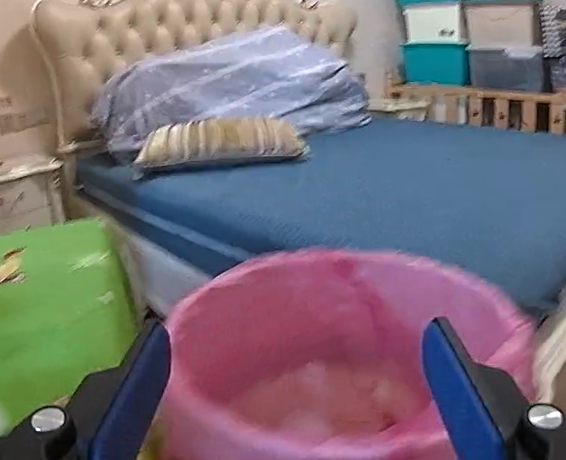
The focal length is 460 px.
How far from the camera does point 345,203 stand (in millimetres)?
1038

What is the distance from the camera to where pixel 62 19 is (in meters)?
1.766

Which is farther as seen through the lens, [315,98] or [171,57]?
[315,98]

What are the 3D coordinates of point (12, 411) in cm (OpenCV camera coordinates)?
(-17.4, 11.8, 24.2)

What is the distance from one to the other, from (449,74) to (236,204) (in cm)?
262.3

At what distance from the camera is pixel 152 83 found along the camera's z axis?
1740mm

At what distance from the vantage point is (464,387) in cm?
8.7

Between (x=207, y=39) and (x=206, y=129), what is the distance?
1.072 m

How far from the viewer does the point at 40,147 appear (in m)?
1.956

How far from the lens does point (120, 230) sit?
61.12 inches

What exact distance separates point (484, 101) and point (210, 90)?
2.058 metres

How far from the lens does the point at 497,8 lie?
8.575 feet

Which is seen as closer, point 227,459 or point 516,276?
point 227,459

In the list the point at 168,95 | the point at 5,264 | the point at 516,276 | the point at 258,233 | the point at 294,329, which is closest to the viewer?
the point at 294,329

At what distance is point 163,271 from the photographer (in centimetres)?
132.6

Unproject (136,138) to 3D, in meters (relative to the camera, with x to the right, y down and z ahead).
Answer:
(-0.571, -0.351, 1.698)

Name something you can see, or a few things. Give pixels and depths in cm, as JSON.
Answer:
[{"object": "pink liner", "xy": [343, 394], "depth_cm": 42.1}]

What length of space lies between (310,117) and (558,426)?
202.7 cm
